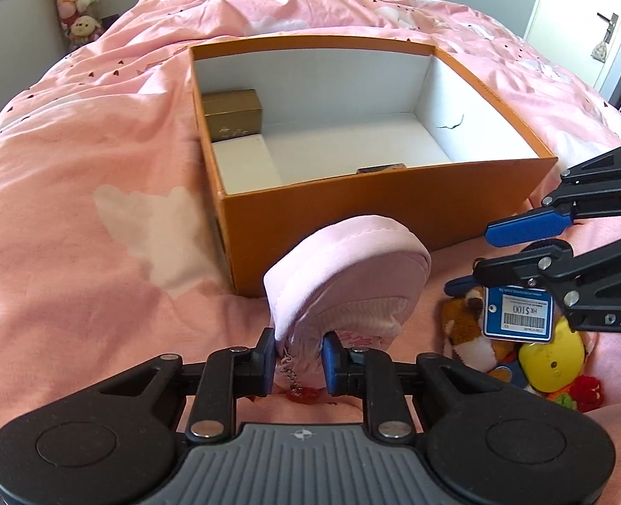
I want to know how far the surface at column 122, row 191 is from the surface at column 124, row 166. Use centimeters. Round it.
3 cm
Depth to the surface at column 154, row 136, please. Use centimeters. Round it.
30 cm
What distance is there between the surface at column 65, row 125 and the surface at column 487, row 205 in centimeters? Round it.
37 cm
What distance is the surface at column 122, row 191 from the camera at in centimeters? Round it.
22 cm
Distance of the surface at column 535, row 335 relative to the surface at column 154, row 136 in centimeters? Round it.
39 cm
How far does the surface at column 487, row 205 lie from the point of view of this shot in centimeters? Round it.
25 cm
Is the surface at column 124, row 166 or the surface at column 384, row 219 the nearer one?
the surface at column 384, row 219
